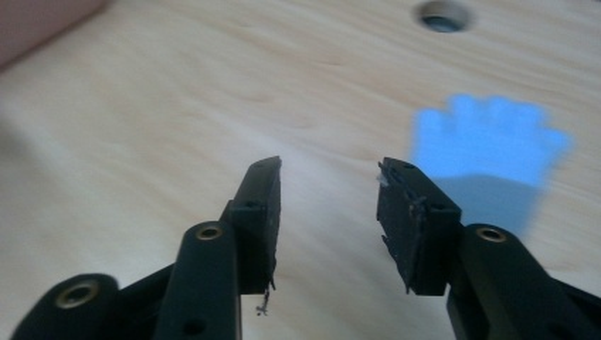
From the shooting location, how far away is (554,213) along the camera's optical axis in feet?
0.574

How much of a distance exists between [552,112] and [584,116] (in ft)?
0.064

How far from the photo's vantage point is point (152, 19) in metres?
0.297

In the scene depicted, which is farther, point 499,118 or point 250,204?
point 499,118

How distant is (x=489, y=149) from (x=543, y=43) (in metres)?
0.135

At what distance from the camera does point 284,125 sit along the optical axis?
22.0 centimetres

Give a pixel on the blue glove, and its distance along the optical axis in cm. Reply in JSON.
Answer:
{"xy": [488, 138], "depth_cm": 19.2}

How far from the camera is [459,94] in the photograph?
22.2cm

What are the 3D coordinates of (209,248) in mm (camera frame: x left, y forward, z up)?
(19, 65, -17)

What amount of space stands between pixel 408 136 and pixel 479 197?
60 millimetres

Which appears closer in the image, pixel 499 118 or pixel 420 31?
pixel 499 118

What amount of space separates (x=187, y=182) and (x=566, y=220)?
0.743 feet

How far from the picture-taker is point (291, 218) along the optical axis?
0.184 metres

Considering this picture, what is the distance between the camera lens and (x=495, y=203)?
0.165m

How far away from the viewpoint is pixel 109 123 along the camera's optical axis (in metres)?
0.232

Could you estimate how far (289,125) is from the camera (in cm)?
22.0

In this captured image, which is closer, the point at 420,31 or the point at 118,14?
the point at 420,31

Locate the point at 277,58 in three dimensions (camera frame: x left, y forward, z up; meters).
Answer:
(0.019, 0.257, 0.092)
